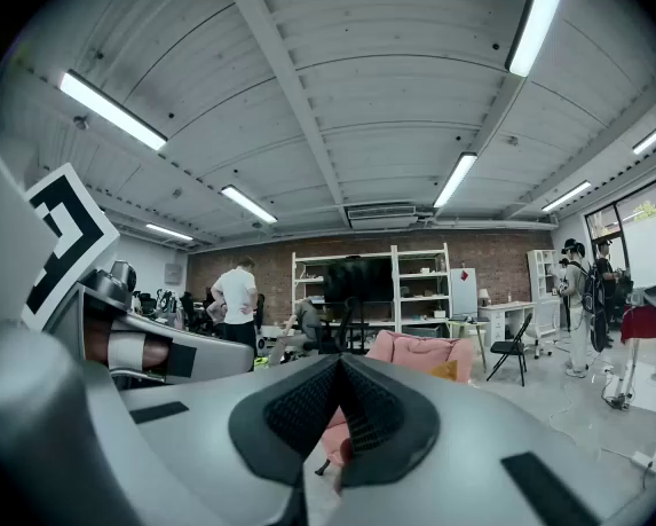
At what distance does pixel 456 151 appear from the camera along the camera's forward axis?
169.2 centimetres

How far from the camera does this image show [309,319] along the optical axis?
2410mm

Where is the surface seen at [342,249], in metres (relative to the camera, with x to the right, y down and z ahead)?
(0.331, -0.309, 3.873)

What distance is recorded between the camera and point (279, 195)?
2949 millimetres

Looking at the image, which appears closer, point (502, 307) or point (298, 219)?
point (502, 307)

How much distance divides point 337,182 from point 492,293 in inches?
154.23

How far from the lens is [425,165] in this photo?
2057mm

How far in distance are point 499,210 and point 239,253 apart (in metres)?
6.684

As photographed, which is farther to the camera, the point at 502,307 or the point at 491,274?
the point at 491,274

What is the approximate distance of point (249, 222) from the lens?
3.991 m

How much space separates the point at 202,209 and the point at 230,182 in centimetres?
127.7

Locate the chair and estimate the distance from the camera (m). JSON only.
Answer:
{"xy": [416, 350], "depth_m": 0.884}

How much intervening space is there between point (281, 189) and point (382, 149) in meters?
1.714

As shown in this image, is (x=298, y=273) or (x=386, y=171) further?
(x=298, y=273)

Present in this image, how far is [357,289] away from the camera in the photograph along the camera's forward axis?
2.934 metres

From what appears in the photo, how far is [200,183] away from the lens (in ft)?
7.723

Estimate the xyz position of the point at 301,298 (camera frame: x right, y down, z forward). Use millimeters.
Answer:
(-601, 801, 3876)

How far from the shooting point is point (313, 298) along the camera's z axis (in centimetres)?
327.0
